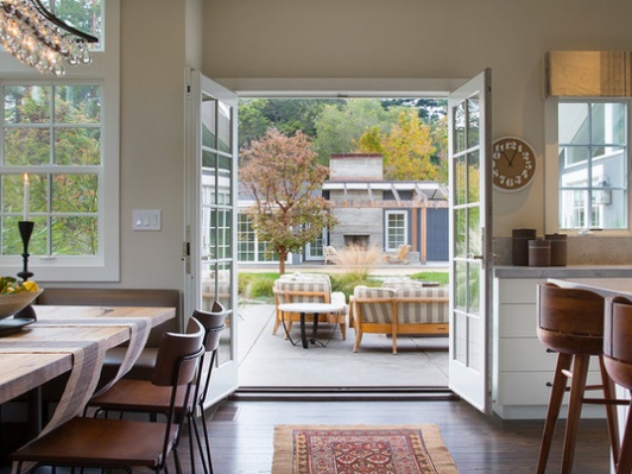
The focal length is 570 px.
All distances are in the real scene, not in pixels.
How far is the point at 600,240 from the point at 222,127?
2890mm

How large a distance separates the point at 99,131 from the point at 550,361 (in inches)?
133

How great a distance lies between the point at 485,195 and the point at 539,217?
85 centimetres

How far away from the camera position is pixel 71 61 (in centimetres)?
279

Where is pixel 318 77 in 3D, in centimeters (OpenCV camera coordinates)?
(2, -118, 425)

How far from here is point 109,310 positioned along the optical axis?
284cm

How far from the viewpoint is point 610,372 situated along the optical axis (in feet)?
5.55

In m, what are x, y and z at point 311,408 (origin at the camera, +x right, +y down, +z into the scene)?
(-0.03, 1.19, 3.99)

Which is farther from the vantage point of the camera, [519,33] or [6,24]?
[519,33]

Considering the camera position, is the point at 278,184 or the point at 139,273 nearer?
the point at 139,273

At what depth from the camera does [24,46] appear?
2558 mm

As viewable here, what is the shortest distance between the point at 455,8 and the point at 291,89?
136cm

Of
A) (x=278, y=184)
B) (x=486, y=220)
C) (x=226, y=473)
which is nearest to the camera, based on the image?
(x=226, y=473)

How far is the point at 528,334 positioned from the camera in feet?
12.1

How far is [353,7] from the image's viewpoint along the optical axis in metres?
4.26

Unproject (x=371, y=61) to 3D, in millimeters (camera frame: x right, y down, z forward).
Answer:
(412, -1309, 4263)

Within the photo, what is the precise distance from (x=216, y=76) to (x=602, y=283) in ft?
9.84

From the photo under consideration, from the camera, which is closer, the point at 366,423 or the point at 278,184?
the point at 366,423

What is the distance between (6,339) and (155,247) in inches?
71.3

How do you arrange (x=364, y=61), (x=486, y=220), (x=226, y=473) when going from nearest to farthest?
(x=226, y=473) → (x=486, y=220) → (x=364, y=61)

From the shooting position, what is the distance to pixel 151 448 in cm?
183

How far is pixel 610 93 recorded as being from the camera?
410 centimetres

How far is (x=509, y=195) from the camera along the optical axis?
13.7ft
